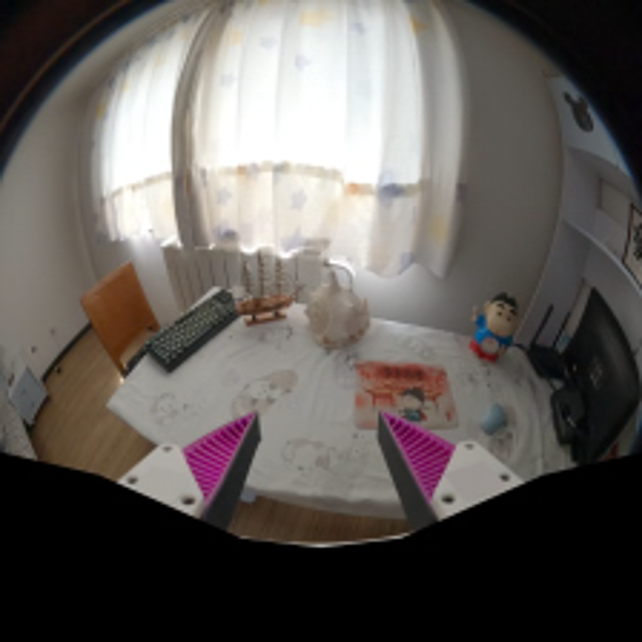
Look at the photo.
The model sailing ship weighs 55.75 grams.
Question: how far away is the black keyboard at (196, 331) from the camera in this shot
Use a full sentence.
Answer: The depth of the black keyboard at (196, 331) is 25.8 in.

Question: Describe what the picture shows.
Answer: A gripper with two magenta-ribbed fingers reaches toward a table holding a keyboard, a model sailing ship, a pale spiky ornament, a red printed sheet, a cartoon figure and a black monitor, with a bright curtained window behind.

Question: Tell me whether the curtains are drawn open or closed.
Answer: The curtains are closed across the window.

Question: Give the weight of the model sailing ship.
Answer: 55.75 grams

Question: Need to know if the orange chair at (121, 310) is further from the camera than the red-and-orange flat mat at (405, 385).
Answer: yes

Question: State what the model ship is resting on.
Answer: It is resting on a table covered with a white patterned cloth.

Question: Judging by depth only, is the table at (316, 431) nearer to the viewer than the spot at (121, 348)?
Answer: yes

